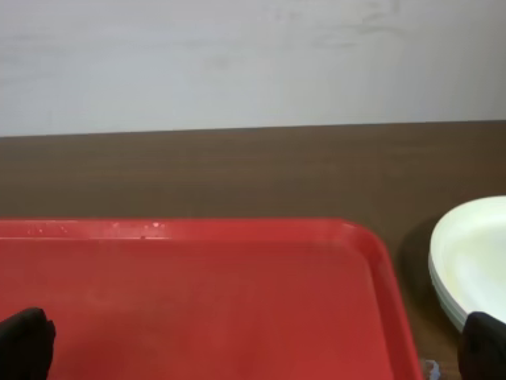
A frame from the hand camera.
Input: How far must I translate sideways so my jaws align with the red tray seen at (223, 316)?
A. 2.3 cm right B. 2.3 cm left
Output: B.
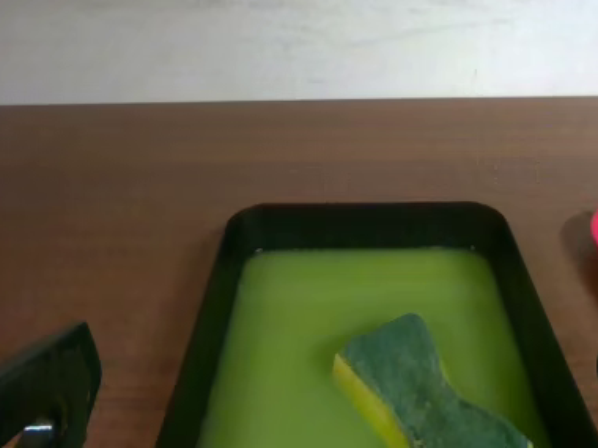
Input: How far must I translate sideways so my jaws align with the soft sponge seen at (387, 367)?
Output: 1.8 cm right
